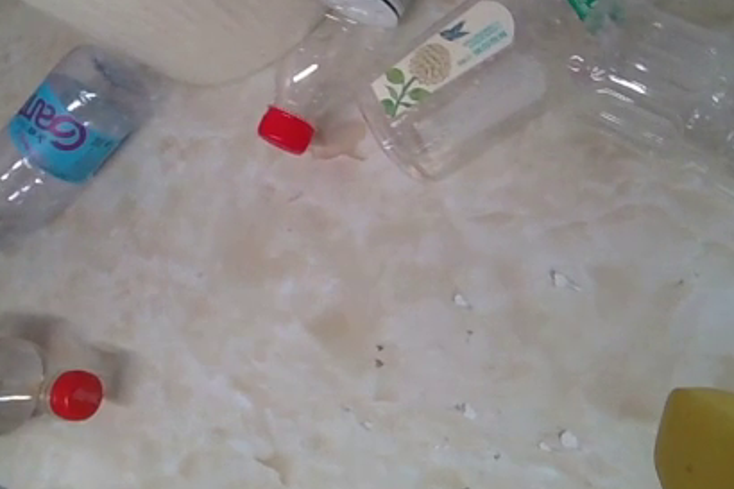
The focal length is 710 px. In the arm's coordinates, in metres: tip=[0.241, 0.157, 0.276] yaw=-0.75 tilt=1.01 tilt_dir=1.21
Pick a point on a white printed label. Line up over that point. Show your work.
White printed label: at (480, 33)
Where the gripper would land: (640, 469)
Offset right in the picture: about -0.026 m
Offset up in the picture: about 0.195 m
Picture right, in the arm's axes = (cos(yaw), sin(yaw)) = (cos(-0.75), sin(-0.75)) = (0.732, -0.682)
Picture up, in the arm's axes = (-sin(yaw), cos(yaw)) = (0.682, 0.732)
Move = offset right * picture right + offset up * picture up = -0.026 * (0.732, -0.682) + 0.195 * (0.682, 0.732) = (0.114, 0.160) m
New position = tip + move = (0.241, 0.157) + (0.114, 0.160) = (0.355, 0.317) m
Distance to move = sqrt(0.114^2 + 0.160^2) = 0.196 m
Lined up already (within 0.02 m)? 0.196 >= 0.02, so no
